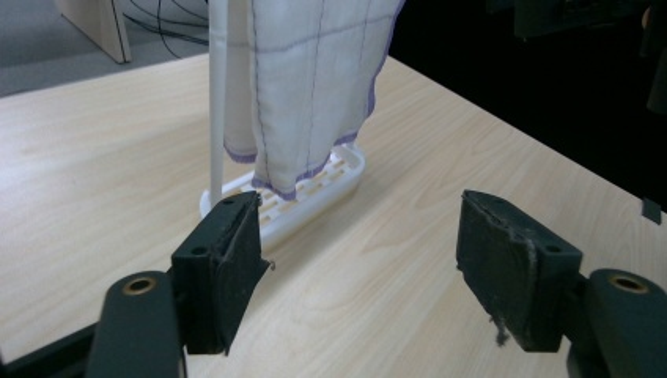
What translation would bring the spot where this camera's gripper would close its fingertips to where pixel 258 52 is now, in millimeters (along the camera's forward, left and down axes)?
(36, 42, -67)

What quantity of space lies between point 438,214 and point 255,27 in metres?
0.259

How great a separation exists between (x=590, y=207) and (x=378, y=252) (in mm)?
299

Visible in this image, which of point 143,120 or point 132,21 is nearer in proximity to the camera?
point 143,120

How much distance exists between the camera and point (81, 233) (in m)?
0.243

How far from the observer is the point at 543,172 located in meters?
0.441

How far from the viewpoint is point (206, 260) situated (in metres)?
0.062

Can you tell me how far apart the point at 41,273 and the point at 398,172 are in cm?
31.1

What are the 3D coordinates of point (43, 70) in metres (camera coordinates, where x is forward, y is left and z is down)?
(1.328, 1.138, -0.466)

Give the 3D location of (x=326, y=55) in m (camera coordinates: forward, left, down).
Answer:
(0.184, 0.004, -0.072)

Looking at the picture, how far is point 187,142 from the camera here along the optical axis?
333 mm

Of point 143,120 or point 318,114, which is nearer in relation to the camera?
point 318,114

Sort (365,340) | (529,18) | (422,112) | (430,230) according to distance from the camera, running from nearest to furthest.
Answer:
(529,18)
(365,340)
(430,230)
(422,112)

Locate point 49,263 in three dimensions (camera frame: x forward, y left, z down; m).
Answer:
(0.224, 0.188, 0.049)

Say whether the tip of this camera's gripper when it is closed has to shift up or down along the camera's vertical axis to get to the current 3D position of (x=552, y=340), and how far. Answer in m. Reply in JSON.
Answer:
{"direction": "down", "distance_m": 0.025}

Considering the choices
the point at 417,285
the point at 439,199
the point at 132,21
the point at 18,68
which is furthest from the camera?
the point at 132,21

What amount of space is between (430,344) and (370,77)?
0.640 feet

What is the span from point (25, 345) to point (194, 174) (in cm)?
16.1

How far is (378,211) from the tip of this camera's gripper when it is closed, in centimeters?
21.6

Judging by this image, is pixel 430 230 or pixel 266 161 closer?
pixel 266 161

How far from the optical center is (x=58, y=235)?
0.783 feet

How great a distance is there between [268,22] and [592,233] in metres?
0.410

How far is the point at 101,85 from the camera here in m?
0.363

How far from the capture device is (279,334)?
22.7 centimetres

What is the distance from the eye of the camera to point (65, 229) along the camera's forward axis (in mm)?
243

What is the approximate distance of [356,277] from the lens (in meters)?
0.270

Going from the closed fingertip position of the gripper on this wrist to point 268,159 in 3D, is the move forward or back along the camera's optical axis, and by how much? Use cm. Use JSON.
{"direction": "forward", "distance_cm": 7.4}
